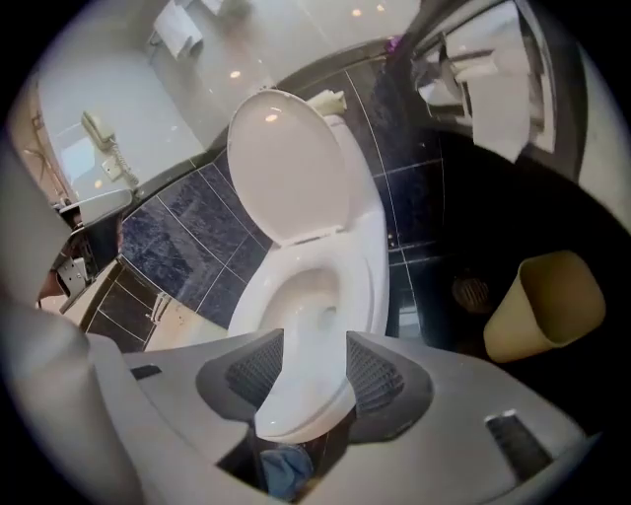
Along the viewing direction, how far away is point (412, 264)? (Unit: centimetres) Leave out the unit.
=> 64.2
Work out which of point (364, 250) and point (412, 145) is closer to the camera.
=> point (364, 250)
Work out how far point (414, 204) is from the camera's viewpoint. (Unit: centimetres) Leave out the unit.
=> 55.6
